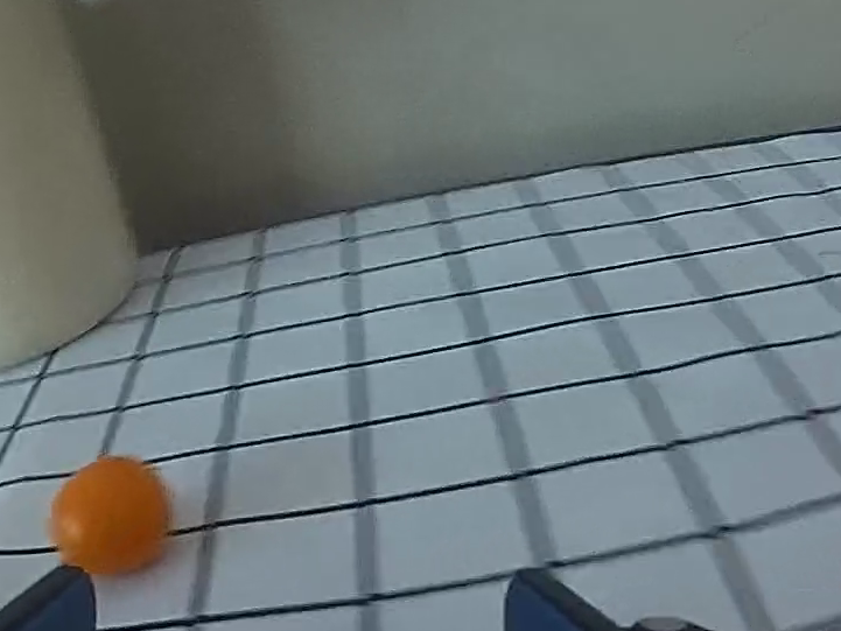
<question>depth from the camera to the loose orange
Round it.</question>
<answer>9in</answer>
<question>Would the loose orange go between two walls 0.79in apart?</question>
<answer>no</answer>
